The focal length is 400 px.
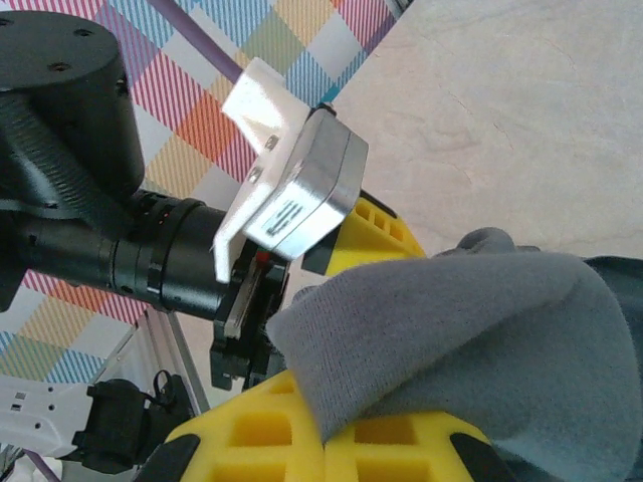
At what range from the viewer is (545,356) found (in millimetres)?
88

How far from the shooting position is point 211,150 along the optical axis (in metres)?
0.688

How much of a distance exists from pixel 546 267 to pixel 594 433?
38 mm

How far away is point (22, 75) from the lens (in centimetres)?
12.3

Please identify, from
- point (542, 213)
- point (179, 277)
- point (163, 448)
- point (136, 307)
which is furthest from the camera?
point (136, 307)

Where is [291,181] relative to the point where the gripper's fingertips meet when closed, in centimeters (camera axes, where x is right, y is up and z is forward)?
(-0.9, 5.4, 3.3)

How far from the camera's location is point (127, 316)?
2.429 ft

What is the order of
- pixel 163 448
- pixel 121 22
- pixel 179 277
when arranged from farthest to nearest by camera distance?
pixel 121 22 → pixel 179 277 → pixel 163 448

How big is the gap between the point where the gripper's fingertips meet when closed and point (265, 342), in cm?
8.7

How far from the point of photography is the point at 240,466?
59mm

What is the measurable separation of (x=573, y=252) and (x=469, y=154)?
0.167 meters

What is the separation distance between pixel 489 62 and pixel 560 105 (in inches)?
5.19

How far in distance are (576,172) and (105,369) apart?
803 mm

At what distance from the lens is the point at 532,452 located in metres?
0.087

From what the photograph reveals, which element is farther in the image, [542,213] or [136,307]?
[136,307]

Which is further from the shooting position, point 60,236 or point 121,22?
point 121,22

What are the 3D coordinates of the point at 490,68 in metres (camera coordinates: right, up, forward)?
(0.218, 0.218, 0.491)

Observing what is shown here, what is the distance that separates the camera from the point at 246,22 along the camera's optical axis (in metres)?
0.630

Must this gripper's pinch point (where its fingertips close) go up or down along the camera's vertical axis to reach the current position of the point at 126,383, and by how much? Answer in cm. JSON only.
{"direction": "down", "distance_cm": 13.1}

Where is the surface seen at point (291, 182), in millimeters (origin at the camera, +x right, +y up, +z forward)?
(-8, 19, 125)

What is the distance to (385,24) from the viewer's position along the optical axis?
756mm

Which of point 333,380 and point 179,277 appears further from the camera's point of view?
point 179,277

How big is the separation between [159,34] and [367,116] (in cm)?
33.1

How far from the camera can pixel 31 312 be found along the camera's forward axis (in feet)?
2.137

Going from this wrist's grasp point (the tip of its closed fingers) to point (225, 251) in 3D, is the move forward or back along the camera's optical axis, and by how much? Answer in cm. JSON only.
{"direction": "forward", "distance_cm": 6.5}

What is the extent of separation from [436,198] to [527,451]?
384mm

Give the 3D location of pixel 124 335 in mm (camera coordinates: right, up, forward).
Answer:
(-370, -180, 754)
